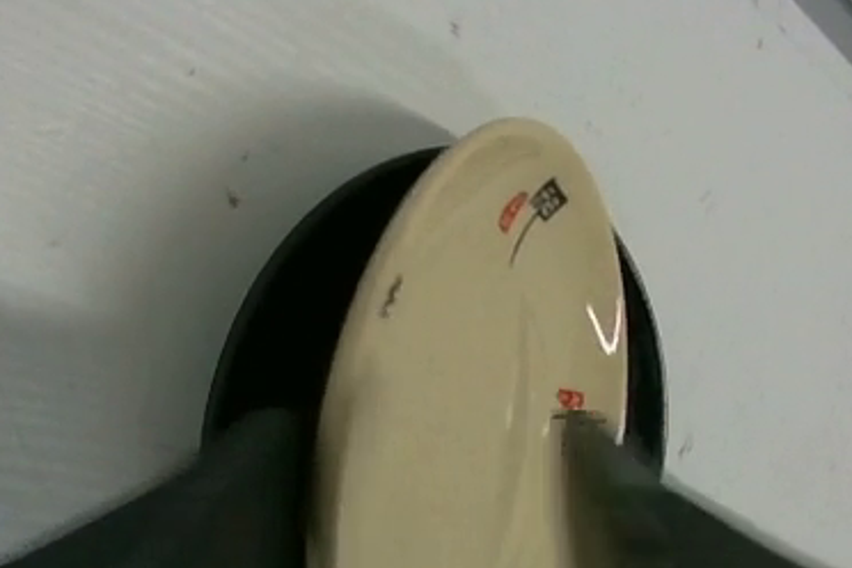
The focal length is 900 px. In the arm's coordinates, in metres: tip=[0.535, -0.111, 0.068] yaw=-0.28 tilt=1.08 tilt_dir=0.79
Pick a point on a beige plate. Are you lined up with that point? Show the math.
Beige plate: at (482, 330)
Going straight down, the gripper lands at: (243, 407)
Gap right in the picture ~ 0.029 m
Gap up in the picture ~ 0.017 m
Picture right, in the arm's axes = (cos(yaw), sin(yaw)) = (cos(-0.28), sin(-0.28)) = (0.961, -0.276)
Picture up, in the arm's axes = (-sin(yaw), cos(yaw)) = (0.276, 0.961)
Move = gap right * picture right + gap up * picture up = 0.029 * (0.961, -0.276) + 0.017 * (0.276, 0.961) = (0.033, 0.008) m
Target = tip + move = (0.535, -0.111) + (0.033, 0.008) = (0.568, -0.103) m
Distance to move = sqrt(0.033**2 + 0.008**2) = 0.034 m
Lined up (within 0.02 m)? 0.034 >= 0.02, so no
